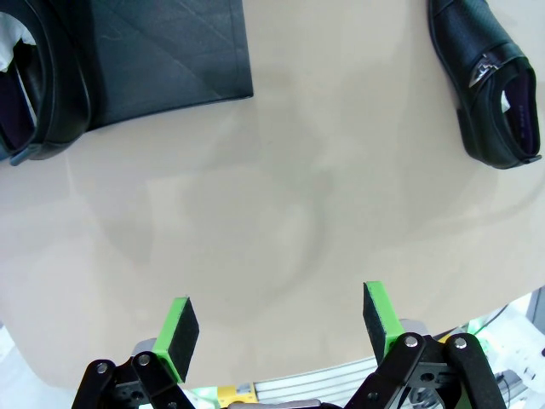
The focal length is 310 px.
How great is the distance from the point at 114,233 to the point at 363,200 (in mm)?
292

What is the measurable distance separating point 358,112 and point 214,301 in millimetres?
279

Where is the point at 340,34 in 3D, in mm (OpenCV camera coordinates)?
(71, -189, 293)

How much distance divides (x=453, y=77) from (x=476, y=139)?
79 millimetres

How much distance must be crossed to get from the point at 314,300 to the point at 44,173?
372 millimetres

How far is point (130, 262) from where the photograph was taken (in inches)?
13.37

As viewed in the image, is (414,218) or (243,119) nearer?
(243,119)

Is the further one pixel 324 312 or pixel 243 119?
pixel 324 312

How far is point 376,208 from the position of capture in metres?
0.35

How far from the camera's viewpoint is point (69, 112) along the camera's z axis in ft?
0.56

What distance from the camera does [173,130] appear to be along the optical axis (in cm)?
30.4

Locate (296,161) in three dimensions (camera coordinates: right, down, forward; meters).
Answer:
(0.024, -0.051, 0.328)

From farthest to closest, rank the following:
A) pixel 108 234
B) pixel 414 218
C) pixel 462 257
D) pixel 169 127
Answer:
pixel 462 257, pixel 414 218, pixel 108 234, pixel 169 127

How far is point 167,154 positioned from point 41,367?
1.473ft

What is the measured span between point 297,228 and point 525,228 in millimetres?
399

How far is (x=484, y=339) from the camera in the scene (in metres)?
0.58

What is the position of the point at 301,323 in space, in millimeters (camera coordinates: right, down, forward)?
(36, 150, 388)

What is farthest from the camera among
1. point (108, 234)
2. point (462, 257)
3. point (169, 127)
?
point (462, 257)

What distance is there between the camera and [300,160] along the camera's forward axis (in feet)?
1.08

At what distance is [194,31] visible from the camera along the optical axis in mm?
215

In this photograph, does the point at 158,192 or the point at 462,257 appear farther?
the point at 462,257

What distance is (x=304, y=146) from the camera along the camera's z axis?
324 mm

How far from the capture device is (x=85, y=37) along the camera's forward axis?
7.68 inches
